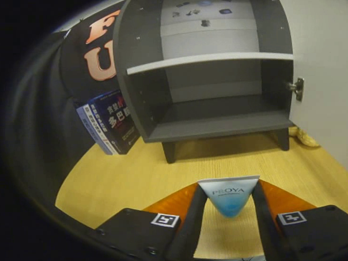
In this picture, how far from the camera is the spot at 141,56? 0.381 metres.
dist the spot at 238,23 to the spot at 143,83? 0.415 metres.
Based on this photo, what's the distance between the spot at 179,137 and the spot at 141,56? 0.246 metres.
Depth estimate for the spot at 157,132, please. 0.421 metres.
I want to know how far the spot at 138,59 is from the camera. 0.367 metres.
Need depth of the spot at 210,52 from the camera. 0.510 metres.
camera to the spot at 143,83 distance pls 0.396 metres.
what is distance between the spot at 157,132 and the spot at 210,52 0.348 metres.
